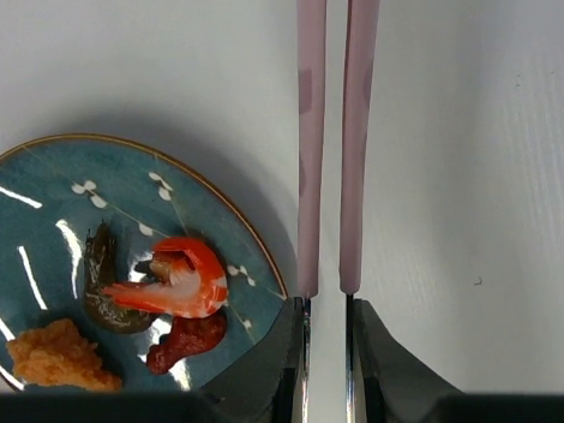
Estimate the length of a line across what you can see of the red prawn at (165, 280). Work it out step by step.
True span ≈ 4.1 cm
Endpoints: (165, 239), (165, 313)
Span in the image = 313 - 239 = 74 px
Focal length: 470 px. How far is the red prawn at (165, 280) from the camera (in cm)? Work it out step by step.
Distance from the camera = focal length · true span / span in the image = 470 · 4.1 / 74 = 26.0 cm
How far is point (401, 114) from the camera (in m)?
0.237
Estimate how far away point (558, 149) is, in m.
0.231
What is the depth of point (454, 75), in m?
0.226
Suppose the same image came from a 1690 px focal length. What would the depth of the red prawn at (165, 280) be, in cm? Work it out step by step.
Distance from the camera = focal length · true span / span in the image = 1690 · 4.1 / 74 = 93.6 cm
